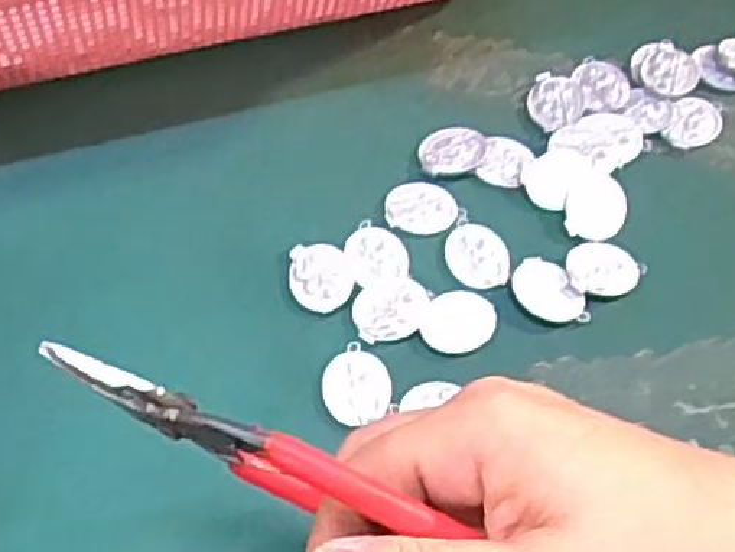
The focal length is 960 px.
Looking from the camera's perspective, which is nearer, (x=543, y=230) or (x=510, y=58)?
(x=543, y=230)

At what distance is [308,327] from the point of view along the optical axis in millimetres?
315

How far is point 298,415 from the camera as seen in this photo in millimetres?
299

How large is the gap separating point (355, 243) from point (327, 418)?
6.4 centimetres

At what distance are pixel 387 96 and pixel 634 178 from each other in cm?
9.6

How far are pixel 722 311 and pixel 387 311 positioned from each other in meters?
0.114

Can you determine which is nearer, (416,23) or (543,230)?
(543,230)

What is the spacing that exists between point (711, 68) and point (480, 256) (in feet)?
0.415

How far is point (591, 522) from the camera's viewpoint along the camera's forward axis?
20.0cm

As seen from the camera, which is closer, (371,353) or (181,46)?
(371,353)

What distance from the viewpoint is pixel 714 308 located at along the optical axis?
13.01 inches

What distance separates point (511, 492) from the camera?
0.698 feet

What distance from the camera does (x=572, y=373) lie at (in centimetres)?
31.4

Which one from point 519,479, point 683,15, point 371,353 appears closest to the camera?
point 519,479

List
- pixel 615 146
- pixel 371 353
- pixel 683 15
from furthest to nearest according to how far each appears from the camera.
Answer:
pixel 683 15
pixel 615 146
pixel 371 353

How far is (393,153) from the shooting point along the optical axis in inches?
13.86

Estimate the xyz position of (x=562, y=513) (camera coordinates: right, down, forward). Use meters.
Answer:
(0.041, 0.050, 0.204)

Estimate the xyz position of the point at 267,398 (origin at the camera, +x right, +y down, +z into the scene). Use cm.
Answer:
(-3.2, 3.9, 30.3)

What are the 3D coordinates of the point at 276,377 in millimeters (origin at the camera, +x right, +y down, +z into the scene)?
(-29, 33, 307)

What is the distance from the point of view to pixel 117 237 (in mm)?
326

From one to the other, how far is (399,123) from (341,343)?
0.094 meters

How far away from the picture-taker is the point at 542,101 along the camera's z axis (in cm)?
36.5

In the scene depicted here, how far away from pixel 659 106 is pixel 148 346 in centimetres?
20.8
